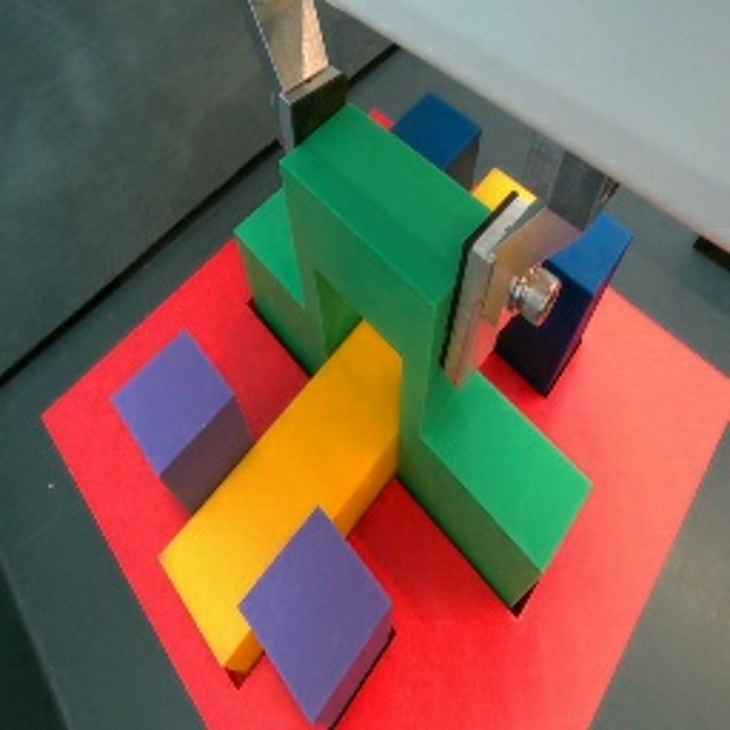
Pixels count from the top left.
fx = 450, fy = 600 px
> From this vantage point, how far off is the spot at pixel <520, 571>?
Maybe 15.2 cm.
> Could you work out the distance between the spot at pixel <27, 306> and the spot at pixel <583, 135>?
Approximately 32.6 cm.
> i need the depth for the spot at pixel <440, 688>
Looks like 15.9 cm.
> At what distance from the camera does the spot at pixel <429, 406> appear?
Maybe 15.1 cm.
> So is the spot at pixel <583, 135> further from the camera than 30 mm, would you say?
yes
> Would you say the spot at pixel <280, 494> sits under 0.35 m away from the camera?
yes
